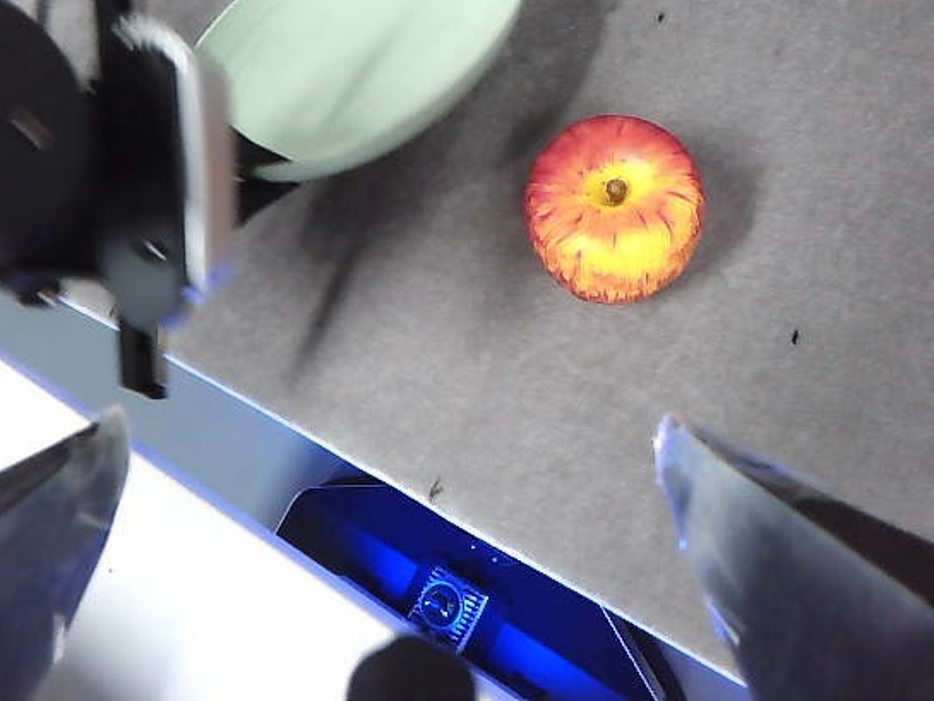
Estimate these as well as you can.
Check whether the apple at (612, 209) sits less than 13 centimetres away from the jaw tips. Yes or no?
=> No
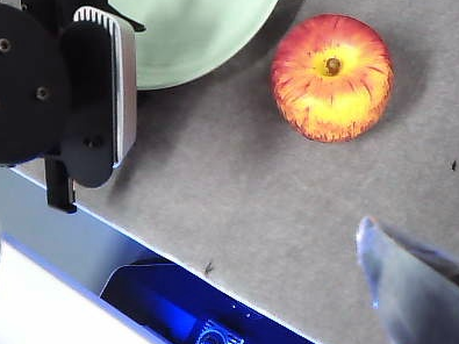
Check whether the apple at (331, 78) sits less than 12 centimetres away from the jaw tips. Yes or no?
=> No
